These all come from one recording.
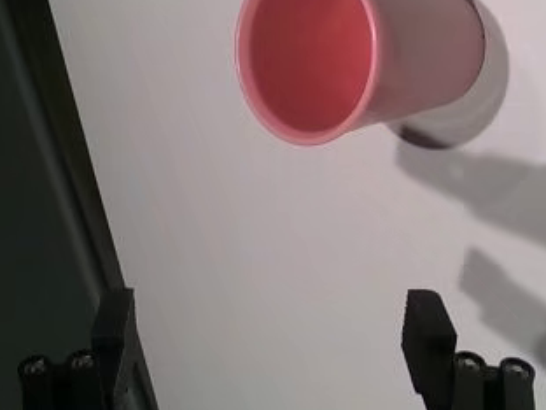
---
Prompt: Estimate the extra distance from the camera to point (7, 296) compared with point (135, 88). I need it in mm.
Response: Roughly 438 millimetres.

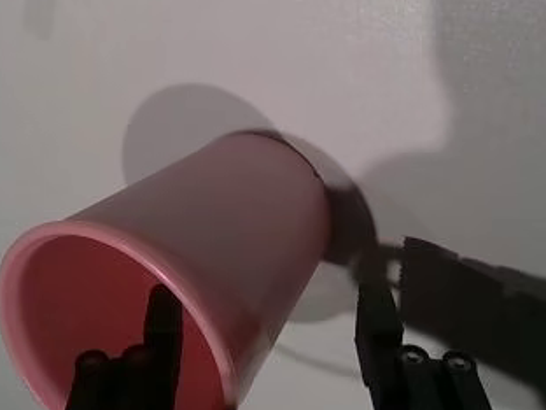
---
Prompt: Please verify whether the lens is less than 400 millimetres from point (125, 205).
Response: Yes

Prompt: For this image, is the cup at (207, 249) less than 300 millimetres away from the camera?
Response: Yes

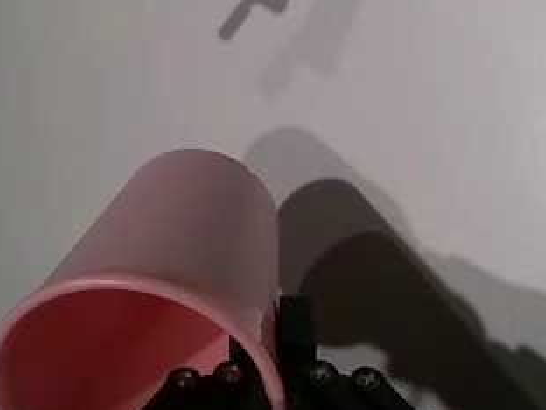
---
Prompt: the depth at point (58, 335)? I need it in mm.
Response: That's 177 millimetres.

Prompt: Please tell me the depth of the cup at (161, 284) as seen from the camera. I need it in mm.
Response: I'd say 138 millimetres.

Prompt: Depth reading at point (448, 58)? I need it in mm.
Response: It's 251 millimetres away.

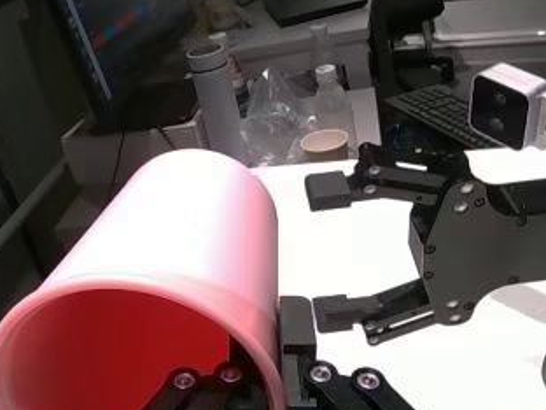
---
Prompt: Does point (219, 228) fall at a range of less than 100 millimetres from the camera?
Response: No

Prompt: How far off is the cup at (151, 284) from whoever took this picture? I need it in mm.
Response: I'd estimate 136 millimetres.

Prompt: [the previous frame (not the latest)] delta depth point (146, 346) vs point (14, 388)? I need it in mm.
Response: I'd say 40 millimetres.

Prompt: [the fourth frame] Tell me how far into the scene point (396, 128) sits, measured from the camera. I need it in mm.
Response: Somewhere near 1387 millimetres.

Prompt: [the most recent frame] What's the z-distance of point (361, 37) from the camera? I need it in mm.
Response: 1502 millimetres or so.

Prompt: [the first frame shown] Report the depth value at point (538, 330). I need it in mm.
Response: Point (538, 330) sits about 281 millimetres away.

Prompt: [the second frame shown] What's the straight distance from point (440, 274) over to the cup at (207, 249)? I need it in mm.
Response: Best guess: 86 millimetres.

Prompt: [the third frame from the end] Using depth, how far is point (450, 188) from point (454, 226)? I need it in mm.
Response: Looks like 12 millimetres.

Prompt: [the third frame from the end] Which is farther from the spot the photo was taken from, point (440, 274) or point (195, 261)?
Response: Looks like point (440, 274).

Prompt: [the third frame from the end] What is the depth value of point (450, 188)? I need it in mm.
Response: Approximately 196 millimetres.

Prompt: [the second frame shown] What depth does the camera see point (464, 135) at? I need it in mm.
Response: Looks like 188 millimetres.

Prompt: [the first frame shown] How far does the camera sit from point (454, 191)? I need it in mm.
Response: 296 millimetres or so.

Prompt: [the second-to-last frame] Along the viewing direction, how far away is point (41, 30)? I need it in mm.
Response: 392 millimetres.

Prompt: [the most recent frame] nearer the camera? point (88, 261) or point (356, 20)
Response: Point (88, 261) is closest.

